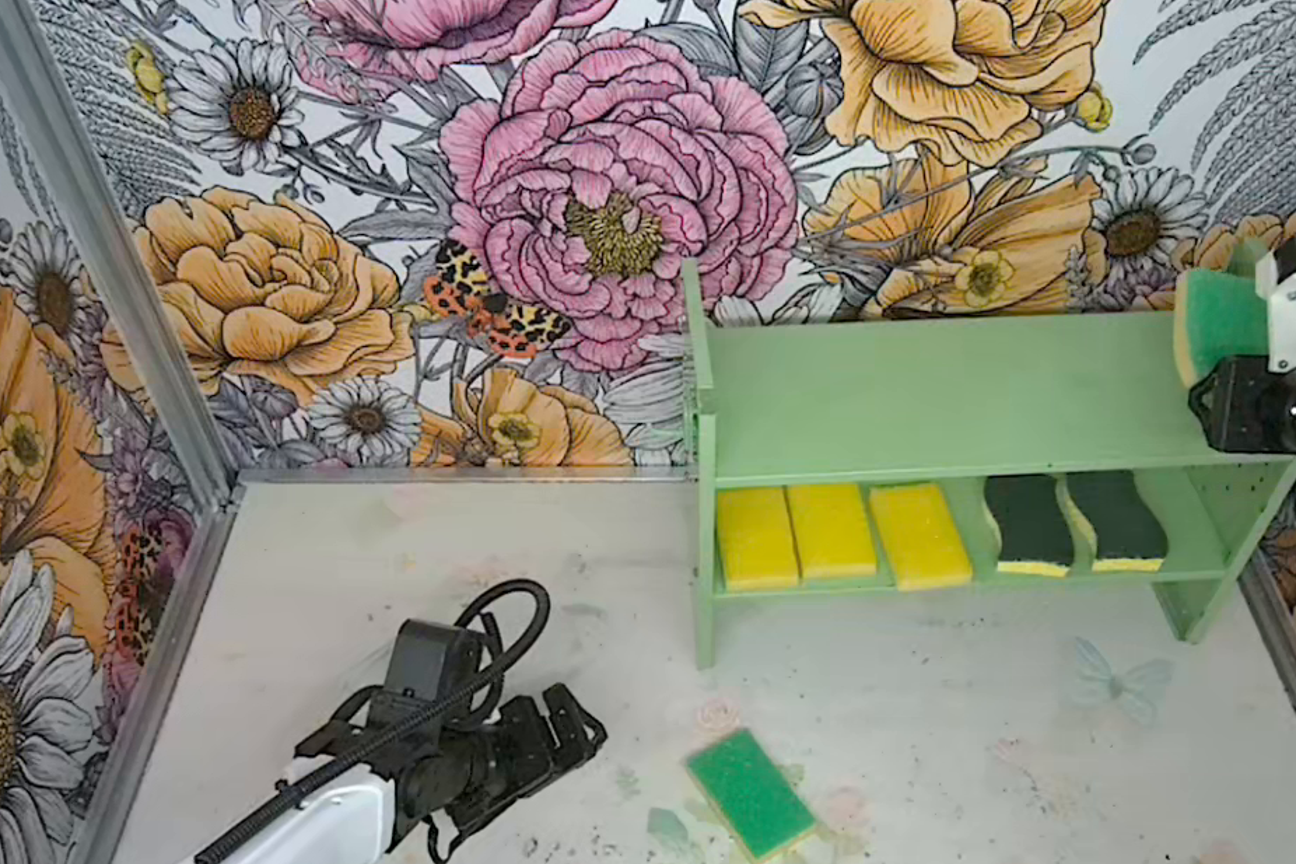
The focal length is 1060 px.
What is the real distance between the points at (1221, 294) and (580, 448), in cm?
70.1
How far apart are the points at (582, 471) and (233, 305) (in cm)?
42.3
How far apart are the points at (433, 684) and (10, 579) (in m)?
0.456
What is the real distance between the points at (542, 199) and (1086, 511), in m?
0.604
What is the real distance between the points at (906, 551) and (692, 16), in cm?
50.0
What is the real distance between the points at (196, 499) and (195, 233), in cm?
33.8
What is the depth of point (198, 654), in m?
1.086
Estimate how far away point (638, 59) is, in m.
0.929
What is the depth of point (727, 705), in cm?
104.5
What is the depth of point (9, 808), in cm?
89.4
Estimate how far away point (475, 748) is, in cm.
76.4
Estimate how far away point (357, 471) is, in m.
1.296
